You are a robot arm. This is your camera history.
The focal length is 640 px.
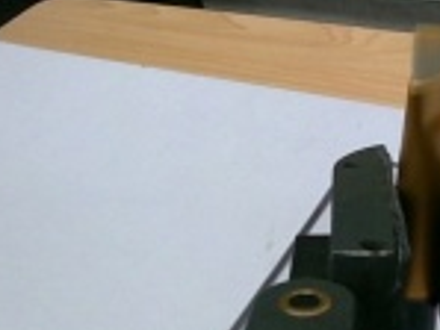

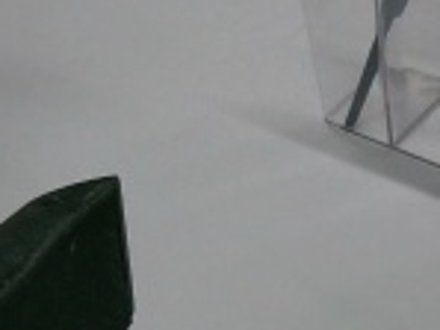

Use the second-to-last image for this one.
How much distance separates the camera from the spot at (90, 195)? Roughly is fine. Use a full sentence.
In camera coordinates, the spot at (90, 195) has a depth of 325 mm.

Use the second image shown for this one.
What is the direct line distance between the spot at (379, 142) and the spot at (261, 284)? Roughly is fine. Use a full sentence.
The real-world distance between the spot at (379, 142) and the spot at (261, 284) is approximately 89 mm.

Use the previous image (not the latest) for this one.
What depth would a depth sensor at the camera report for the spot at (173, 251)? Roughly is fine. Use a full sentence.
As far as I can tell, the spot at (173, 251) is 279 mm from the camera.

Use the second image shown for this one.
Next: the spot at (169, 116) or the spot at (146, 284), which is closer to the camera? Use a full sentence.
Comparing the spot at (169, 116) with the spot at (146, 284), the nearer to the camera is the spot at (146, 284).

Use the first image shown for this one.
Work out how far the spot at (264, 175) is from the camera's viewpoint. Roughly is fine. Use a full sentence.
The estimated depth of the spot at (264, 175) from the camera is 297 mm.

